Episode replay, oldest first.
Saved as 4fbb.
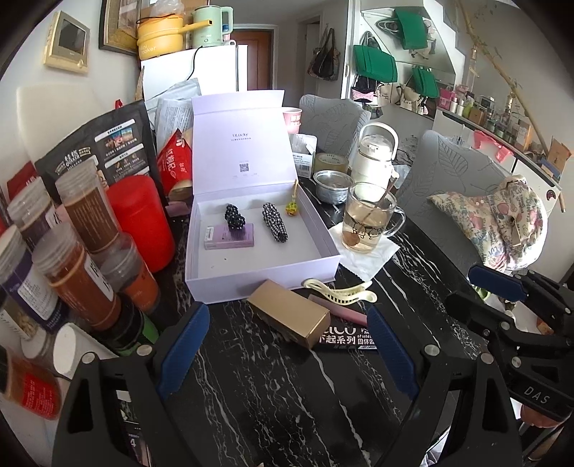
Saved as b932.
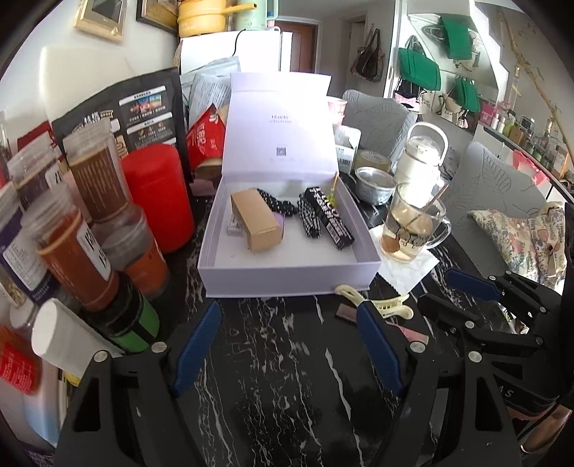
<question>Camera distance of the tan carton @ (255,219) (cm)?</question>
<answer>29.9 cm.</answer>
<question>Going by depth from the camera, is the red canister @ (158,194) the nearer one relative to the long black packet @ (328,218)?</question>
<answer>Yes.</answer>
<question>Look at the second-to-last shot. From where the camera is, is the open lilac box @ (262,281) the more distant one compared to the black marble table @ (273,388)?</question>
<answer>Yes.</answer>
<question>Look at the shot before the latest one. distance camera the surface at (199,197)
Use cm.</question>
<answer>42.3 cm.</answer>
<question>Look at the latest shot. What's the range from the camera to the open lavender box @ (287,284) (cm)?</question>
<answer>26.4 cm.</answer>
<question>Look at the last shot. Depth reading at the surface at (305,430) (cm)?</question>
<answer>16.2 cm.</answer>
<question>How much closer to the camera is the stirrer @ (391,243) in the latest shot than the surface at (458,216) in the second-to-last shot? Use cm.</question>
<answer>11.1 cm.</answer>
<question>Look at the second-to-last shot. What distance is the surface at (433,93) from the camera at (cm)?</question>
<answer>162.8 cm.</answer>
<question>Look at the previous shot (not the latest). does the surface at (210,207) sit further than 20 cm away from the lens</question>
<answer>Yes.</answer>
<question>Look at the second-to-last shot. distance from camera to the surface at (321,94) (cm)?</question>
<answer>207.2 cm.</answer>
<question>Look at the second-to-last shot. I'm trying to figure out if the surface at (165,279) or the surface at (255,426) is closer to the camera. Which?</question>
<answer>The surface at (255,426).</answer>
